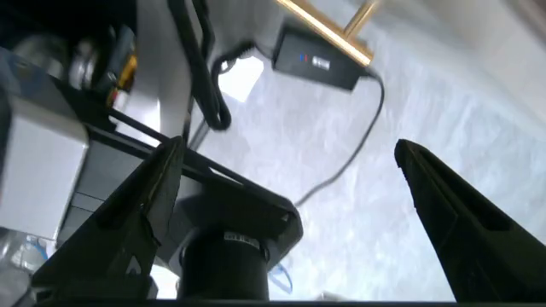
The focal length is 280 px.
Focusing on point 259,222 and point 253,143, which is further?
point 253,143

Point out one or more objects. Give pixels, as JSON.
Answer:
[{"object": "small black box", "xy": [317, 60]}, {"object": "gold handle", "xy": [328, 27]}]

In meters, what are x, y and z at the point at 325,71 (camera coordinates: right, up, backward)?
(0.128, 0.184, -0.640)

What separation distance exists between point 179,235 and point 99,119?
121 millimetres

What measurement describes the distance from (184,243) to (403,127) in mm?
659

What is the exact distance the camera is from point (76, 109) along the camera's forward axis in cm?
21.8

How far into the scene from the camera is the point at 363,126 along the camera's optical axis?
0.723m

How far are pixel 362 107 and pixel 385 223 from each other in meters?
0.487

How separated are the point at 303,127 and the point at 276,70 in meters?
0.165

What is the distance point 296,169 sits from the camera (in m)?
0.803

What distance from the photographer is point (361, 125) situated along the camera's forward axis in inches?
28.38

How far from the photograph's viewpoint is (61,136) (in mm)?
199

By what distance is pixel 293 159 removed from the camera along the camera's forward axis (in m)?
0.781

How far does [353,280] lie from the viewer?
3.966ft

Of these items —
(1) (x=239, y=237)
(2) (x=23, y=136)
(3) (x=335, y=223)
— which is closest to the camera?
(2) (x=23, y=136)

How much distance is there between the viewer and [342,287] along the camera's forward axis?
1.235 metres

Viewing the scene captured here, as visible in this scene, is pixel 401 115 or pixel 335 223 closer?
pixel 401 115

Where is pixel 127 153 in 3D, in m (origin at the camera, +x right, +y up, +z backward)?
(-0.111, -0.001, -0.221)
